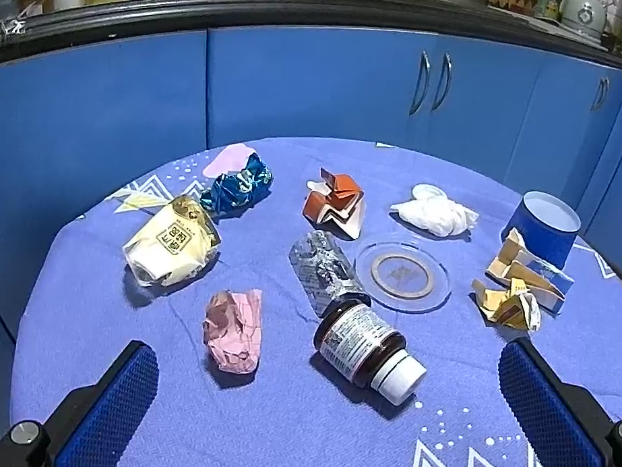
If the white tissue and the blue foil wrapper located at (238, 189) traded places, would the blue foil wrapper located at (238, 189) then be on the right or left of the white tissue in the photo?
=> right
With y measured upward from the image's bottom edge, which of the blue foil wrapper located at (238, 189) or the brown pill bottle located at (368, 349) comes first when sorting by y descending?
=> the blue foil wrapper
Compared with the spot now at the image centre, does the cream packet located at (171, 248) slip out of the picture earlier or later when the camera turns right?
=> earlier
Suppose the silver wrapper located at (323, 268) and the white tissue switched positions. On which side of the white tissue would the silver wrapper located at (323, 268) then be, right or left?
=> right
